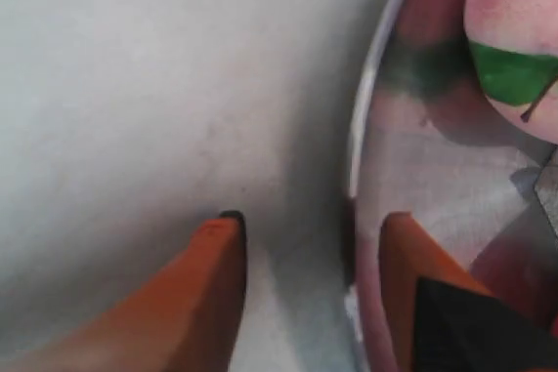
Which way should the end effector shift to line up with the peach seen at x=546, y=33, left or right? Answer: right
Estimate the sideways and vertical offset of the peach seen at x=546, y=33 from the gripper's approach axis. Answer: right 56 millimetres and up 50 millimetres
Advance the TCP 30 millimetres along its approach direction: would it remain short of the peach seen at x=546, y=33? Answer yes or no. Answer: no
